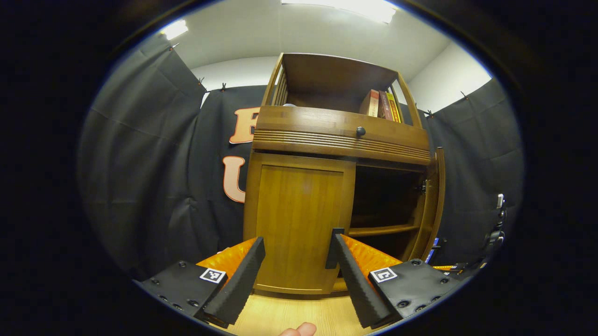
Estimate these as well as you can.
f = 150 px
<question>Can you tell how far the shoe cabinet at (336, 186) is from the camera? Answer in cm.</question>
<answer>Approximately 37.5 cm.</answer>
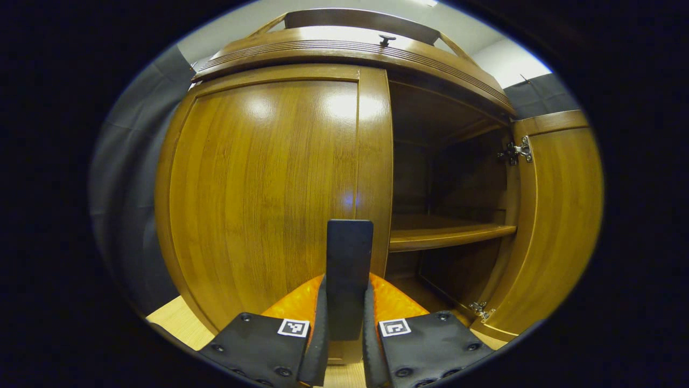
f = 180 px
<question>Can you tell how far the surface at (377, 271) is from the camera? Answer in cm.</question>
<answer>Approximately 15.0 cm.</answer>
